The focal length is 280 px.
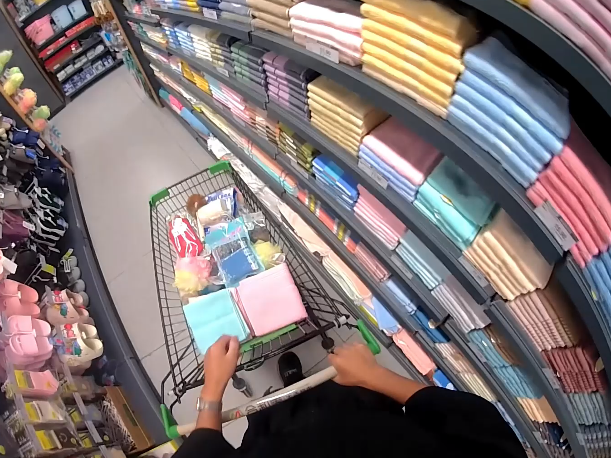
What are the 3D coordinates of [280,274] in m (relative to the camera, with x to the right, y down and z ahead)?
(-0.077, 0.142, 0.861)

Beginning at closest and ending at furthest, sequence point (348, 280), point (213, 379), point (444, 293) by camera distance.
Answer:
point (213, 379)
point (444, 293)
point (348, 280)

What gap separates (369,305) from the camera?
1294 mm

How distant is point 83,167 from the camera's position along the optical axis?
2.055 metres

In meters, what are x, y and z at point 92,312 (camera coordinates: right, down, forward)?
(-1.349, 0.557, 1.364)

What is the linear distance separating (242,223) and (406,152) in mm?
597

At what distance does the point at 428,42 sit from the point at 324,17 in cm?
23.5

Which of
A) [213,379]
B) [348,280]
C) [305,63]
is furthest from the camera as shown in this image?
[348,280]

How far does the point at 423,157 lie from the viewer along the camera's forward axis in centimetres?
64.7

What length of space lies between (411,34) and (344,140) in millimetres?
396

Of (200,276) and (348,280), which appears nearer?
(200,276)

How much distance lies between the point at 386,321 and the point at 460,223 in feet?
2.668

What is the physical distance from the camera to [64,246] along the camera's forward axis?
1.499m

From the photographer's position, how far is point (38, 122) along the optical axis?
1487 millimetres

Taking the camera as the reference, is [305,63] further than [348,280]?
No

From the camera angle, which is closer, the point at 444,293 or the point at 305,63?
the point at 305,63

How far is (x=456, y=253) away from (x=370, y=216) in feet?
1.098

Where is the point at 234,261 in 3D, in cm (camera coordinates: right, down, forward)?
(-23.5, 10.9, 91.4)

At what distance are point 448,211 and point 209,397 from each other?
0.644 metres

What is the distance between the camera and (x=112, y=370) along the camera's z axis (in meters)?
1.194

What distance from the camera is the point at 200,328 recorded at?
0.815m

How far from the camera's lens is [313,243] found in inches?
54.74

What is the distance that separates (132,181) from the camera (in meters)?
1.901
